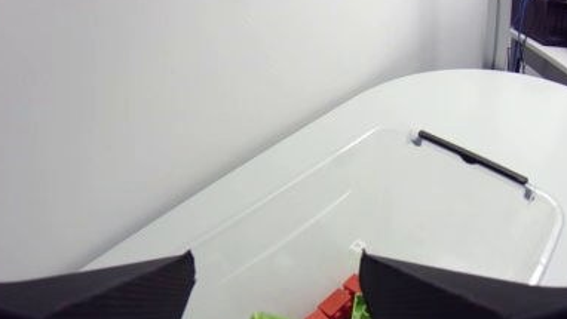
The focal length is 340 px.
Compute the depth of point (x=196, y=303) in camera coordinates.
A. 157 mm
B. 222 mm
B
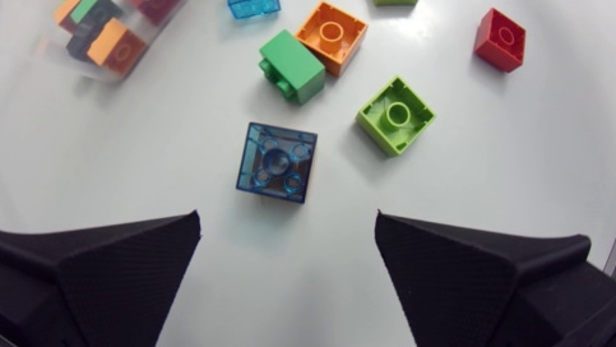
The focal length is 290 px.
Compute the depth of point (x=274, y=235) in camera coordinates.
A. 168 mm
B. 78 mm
A
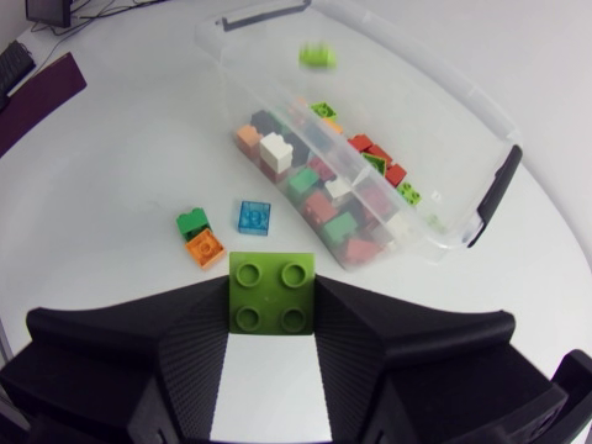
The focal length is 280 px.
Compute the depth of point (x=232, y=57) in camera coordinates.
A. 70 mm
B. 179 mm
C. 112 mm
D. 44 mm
B
